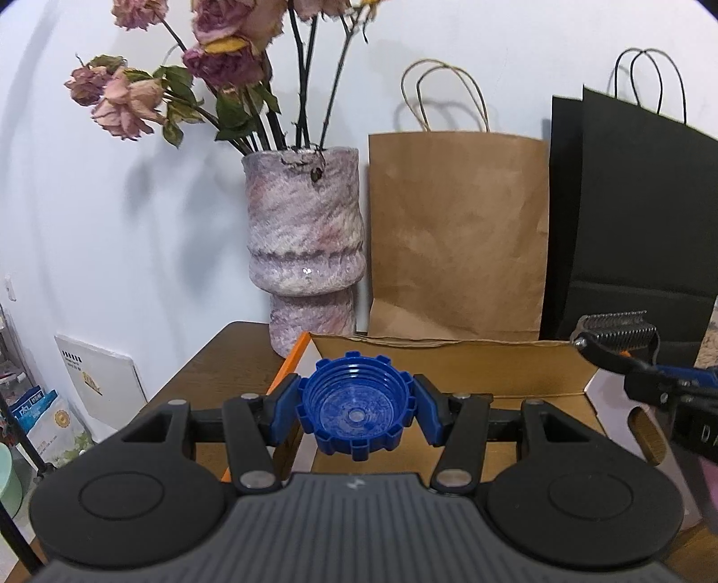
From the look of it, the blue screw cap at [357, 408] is 14.0 cm from the camera.
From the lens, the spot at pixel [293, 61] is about 34.9 cm away.
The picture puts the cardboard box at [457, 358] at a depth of 30.6 cm.
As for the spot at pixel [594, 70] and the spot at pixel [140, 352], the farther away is the spot at pixel [140, 352].
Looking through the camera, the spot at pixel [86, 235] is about 53.4 cm away.
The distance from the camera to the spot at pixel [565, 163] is 28.3 cm.
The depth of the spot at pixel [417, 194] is 34.6 cm.
